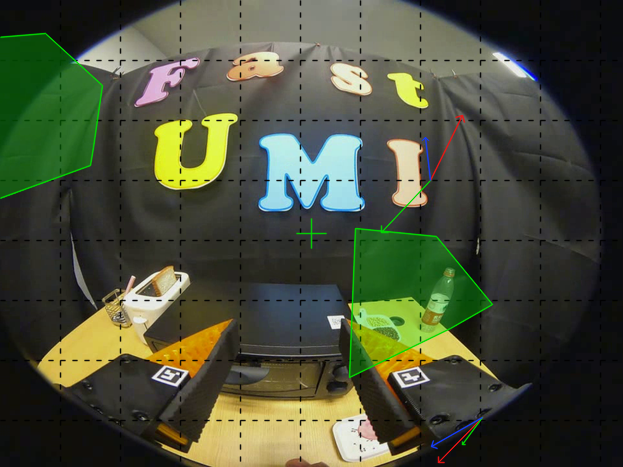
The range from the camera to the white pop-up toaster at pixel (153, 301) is 32 cm.
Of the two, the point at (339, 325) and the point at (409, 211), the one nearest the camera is the point at (339, 325).
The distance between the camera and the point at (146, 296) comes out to 35 cm.
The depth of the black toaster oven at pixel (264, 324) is 28 cm.
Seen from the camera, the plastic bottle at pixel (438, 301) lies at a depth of 47 cm.
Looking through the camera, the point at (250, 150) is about 61 cm away.
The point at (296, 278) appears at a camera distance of 70 cm.
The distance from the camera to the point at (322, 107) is 62 cm.
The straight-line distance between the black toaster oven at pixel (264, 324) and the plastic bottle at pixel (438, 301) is 47 cm.
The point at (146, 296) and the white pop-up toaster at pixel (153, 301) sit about 7 cm from each other.
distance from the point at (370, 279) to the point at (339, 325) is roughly 49 cm
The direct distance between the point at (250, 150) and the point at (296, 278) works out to 52 cm.
